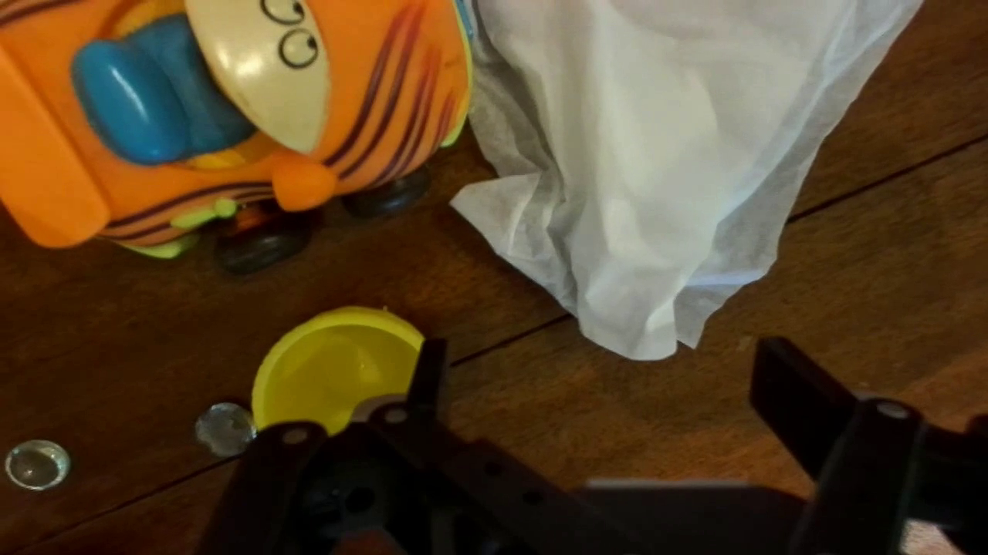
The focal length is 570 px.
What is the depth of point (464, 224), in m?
0.205
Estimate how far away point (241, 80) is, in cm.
11.9
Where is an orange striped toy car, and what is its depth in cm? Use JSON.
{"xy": [201, 110], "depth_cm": 13.4}
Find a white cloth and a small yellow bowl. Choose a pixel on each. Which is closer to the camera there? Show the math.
White cloth: pixel (660, 105), depth ≈ 17.5 cm
Small yellow bowl: pixel (341, 361), depth ≈ 20.0 cm
Compare the depths: 17.5 < 20.0
Answer: white cloth
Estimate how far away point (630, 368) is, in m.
0.229
